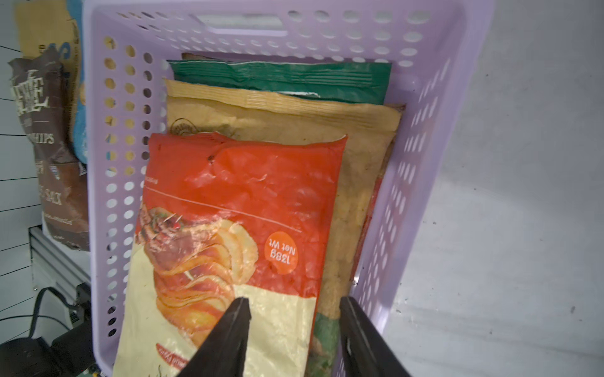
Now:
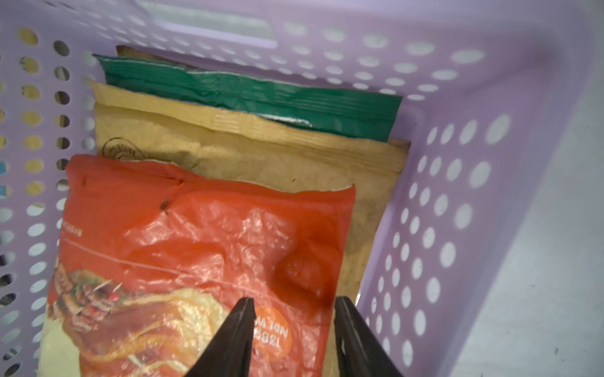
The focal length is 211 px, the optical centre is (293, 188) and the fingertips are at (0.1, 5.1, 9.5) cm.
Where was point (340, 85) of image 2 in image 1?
[343, 61]
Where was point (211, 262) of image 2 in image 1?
[241, 199]
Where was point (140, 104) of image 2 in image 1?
[196, 93]
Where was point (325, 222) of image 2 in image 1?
[322, 164]
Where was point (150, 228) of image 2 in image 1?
[201, 175]
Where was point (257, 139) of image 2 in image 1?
[278, 112]
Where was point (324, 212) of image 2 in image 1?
[322, 156]
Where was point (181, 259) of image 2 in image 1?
[220, 198]
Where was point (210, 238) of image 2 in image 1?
[240, 181]
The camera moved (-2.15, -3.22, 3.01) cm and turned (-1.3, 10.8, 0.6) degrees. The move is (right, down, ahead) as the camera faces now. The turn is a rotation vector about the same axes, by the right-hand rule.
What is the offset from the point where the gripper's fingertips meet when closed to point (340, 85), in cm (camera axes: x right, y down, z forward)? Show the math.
Match in image 1: (343, 61)
Lens distortion: small
Without the rotation = (343, 61) rotated by (1.3, -10.8, -0.6) degrees = (301, 57)
Shift in x = 301 - 340 = -39 px
Pixels from centre = 301 - 293 = 8 px
Depth = (focal length * move right - pixels from centre * move ahead) / shift = (211 * (-2.15) - 8 * 3.01) / (-39) = (-453.65 - 24.08) / (-39) = -477.73 / (-39) = 12.2 cm
Right of the camera: about 2.8 cm
Down from the camera: about -5.6 cm
Offset = (right, down, depth) - fingertips = (2.8, -5.6, 12.2) - (0.1, 5.1, 9.5) = (2.7, -10.7, 2.7) cm
Between the fingers? no
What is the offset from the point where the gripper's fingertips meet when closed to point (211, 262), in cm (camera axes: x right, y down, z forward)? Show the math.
Match in image 1: (241, 199)
Lens distortion: small
Without the rotation = (241, 199) rotated by (1.3, -10.8, -0.6) degrees = (196, 196)
Shift in y = 196 - 262 = -66 px
Pixels from centre = 196 - 188 = 8 px
Depth = (focal length * move down - pixels from centre * move ahead) / shift = (211 * (-3.22) - 8 * 3.01) / (-66) = (-679.42 - 24.08) / (-66) = -703.5 / (-66) = 10.7 cm
Right of the camera: about -4.1 cm
Down from the camera: about 3.5 cm
Offset = (right, down, depth) - fingertips = (-4.1, 3.5, 10.7) - (0.1, 5.1, 9.5) = (-4.2, -1.6, 1.2) cm
Between the fingers? no
